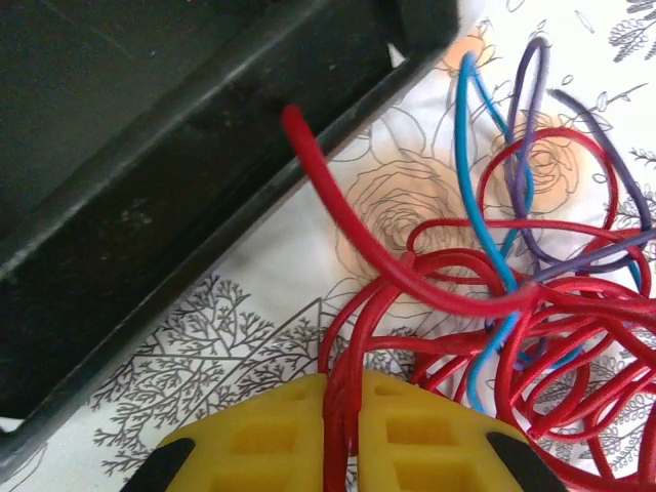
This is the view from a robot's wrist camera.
distance camera the black bin seen at (154, 154)
I need it in inches. Roughly is fine. Digits only.
2
For the black bin seen at (154, 154), what's the left/right correction for the gripper, in inches? Roughly is fine. Digits only. Positive means right.
-1
Looking at this wrist-camera photo, should the end effector go up or down to be pointed right at the black bin seen at (154, 154)?
up
